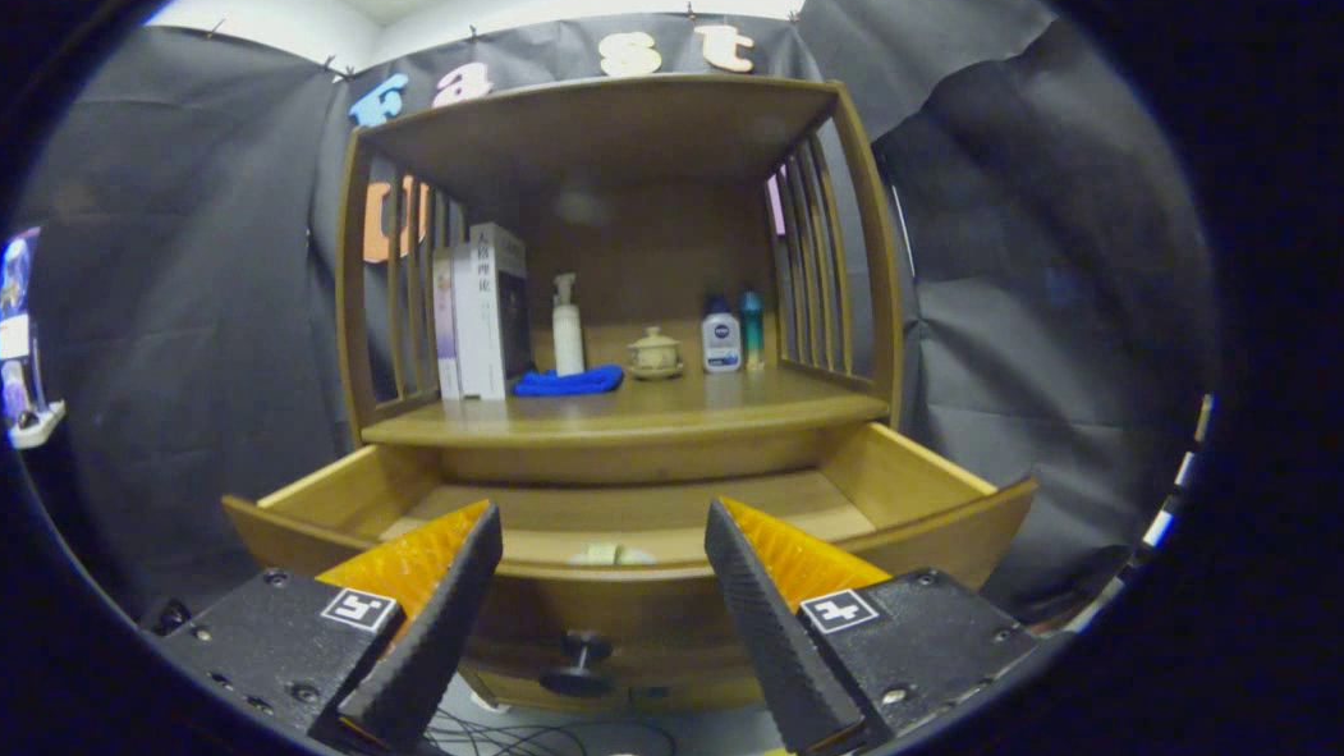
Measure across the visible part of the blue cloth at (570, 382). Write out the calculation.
True size ≈ 15.6 cm
Opposite edges: (511, 388), (623, 377)
Size in pixels = sqrt((623 - 511)^2 + (388 - 377)^2) = 113 px
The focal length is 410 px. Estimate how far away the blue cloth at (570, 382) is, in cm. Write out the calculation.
Depth = focal length * true size / size in pixels = 410 * 15.6 / 113 = 56.6 cm
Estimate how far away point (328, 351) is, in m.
1.028
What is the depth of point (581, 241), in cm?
66.7
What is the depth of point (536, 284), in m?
0.678
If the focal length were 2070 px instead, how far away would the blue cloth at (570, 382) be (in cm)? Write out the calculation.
Depth = focal length * true size / size in pixels = 2070 * 15.6 / 113 = 285.8 cm
